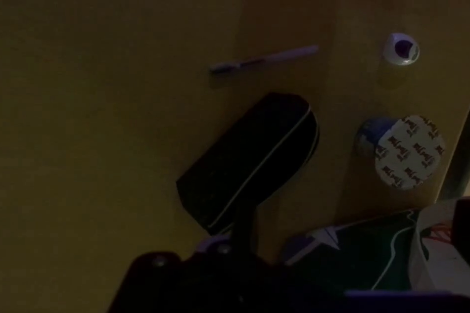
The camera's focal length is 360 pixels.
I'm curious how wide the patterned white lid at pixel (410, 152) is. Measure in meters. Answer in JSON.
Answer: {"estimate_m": 0.094}
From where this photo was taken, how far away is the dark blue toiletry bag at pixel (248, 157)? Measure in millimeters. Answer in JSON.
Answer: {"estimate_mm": 387}
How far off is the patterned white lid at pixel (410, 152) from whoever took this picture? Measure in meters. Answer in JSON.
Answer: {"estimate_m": 0.459}
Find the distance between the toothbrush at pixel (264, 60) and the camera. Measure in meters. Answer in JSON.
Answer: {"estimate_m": 0.458}
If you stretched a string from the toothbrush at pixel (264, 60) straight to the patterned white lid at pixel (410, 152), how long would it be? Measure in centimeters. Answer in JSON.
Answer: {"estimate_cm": 21.8}
